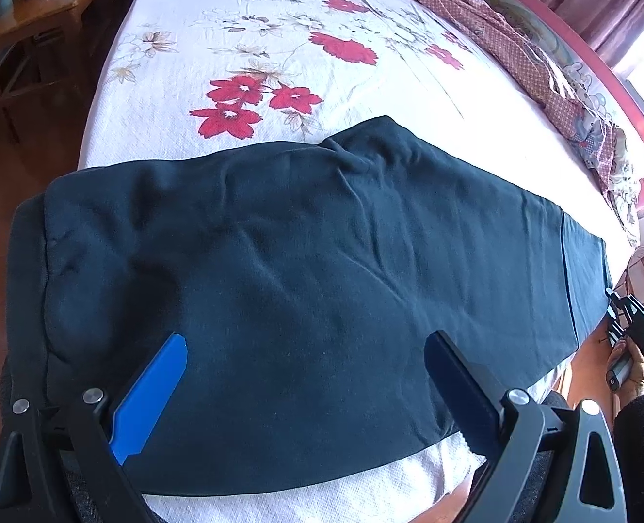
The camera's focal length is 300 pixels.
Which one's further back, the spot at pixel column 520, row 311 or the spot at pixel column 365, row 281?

spot at pixel column 520, row 311

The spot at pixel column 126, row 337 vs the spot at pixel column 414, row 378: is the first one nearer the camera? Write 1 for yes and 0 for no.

1

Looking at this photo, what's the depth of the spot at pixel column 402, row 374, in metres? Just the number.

0.173

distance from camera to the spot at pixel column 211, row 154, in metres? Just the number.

0.177

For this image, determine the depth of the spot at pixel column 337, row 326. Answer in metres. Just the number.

0.165

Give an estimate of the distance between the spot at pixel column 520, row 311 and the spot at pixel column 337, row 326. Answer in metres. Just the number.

0.207

